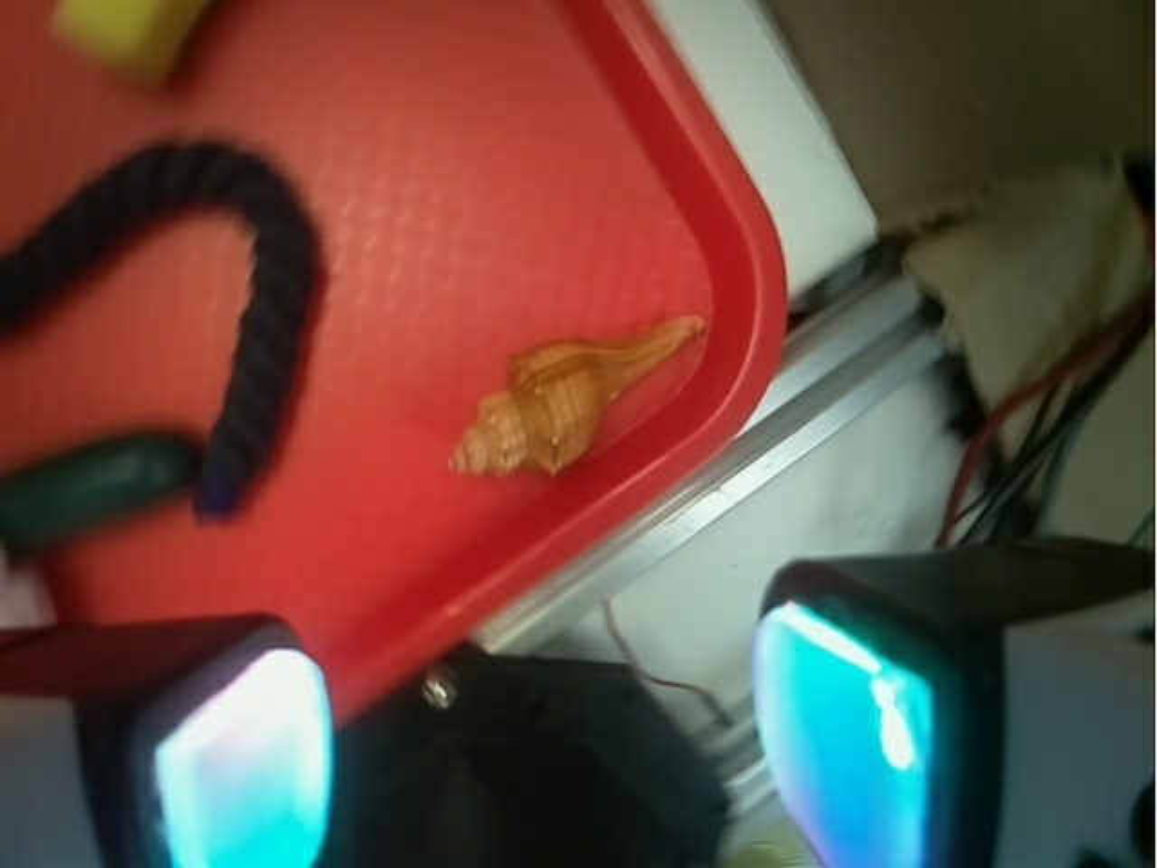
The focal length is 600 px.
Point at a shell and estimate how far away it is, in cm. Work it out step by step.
Pixel: (559, 400)
Edge pixels: (533, 349), (602, 418)
Apparent size = sqrt((602 - 533)^2 + (418 - 349)^2) = 98 px
Real size: about 2.7 cm
Distance = focal length * real size / apparent size = 600 * 2.7 / 98 = 16.5 cm
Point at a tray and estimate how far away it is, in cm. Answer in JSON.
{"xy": [752, 270], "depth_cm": 17.1}
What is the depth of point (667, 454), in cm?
17.6
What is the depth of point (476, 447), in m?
0.160
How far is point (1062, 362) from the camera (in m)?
0.195
